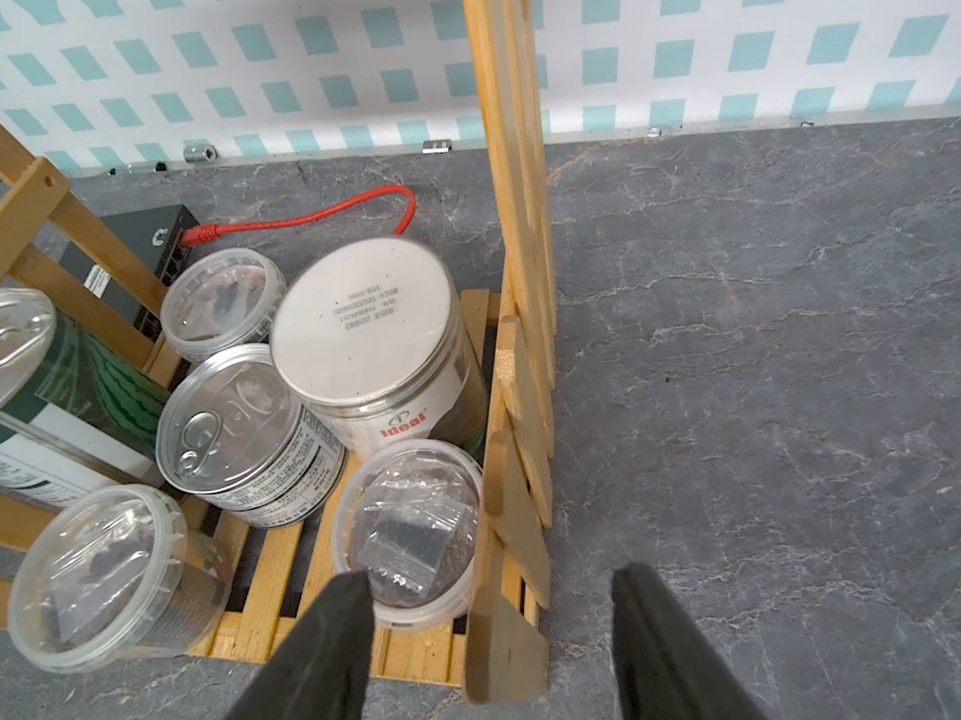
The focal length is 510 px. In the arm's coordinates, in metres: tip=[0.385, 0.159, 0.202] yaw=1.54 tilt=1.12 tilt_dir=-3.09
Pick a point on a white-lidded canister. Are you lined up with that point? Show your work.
White-lidded canister: at (364, 343)
Where the gripper would land if lowered straight down: (554, 692)
Error right in the picture ≈ -0.068 m
Error up in the picture ≈ 0.110 m
Picture right, in the arm's axes = (cos(yaw), sin(yaw)) = (cos(1.54), sin(1.54)) = (0.031, 1.000)
Picture up, in the arm's axes = (-sin(yaw), cos(yaw)) = (-1.000, 0.031)
Move = error right · picture right + error up · picture up = -0.068 · (0.031, 1.000) + 0.110 · (-1.000, 0.031) = (-0.112, -0.065) m
New position = tip + move = (0.385, 0.159) + (-0.112, -0.065) = (0.273, 0.094) m
Length of the move = √((-0.112)² + (-0.065)²) = 0.129 m
Lined up (within 0.02 m)? 0.129 ≥ 0.02, so no
